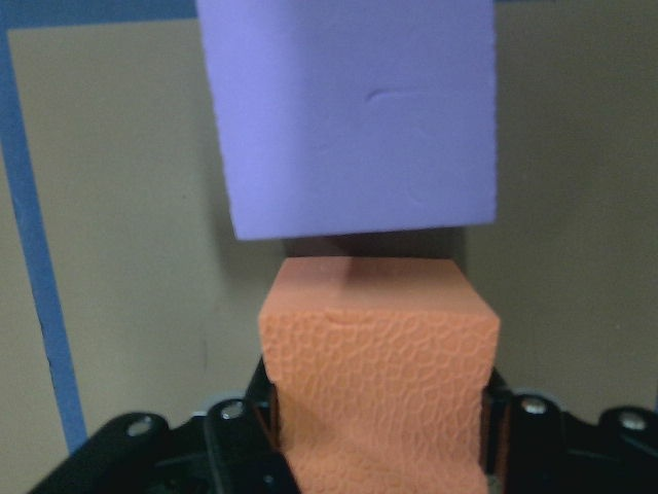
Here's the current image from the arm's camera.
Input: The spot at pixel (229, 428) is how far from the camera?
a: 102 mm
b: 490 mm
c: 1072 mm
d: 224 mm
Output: a
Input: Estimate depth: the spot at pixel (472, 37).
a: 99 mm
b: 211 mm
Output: a
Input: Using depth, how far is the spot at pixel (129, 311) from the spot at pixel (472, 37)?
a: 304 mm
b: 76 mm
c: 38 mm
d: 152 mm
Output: d
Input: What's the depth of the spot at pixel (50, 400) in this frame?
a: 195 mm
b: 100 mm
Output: a
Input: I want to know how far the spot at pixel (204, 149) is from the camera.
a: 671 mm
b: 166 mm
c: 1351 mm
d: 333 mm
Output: b
